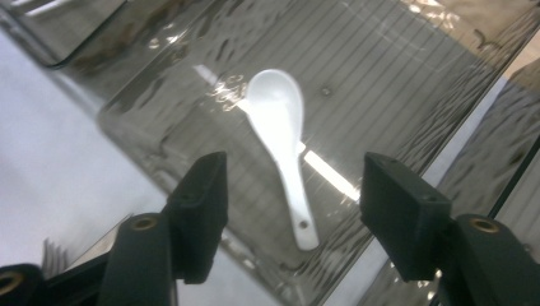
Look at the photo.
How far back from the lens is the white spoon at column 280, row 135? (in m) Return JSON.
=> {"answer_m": 0.208}
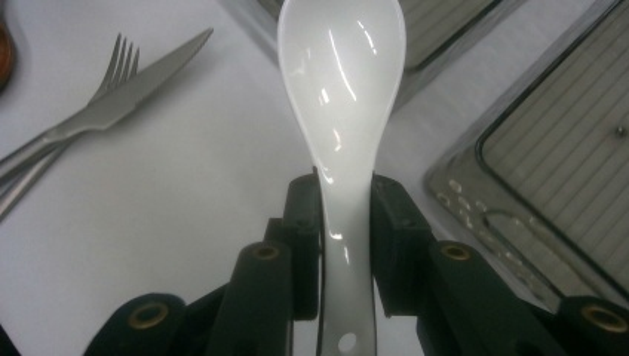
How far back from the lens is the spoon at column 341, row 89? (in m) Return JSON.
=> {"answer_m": 0.085}
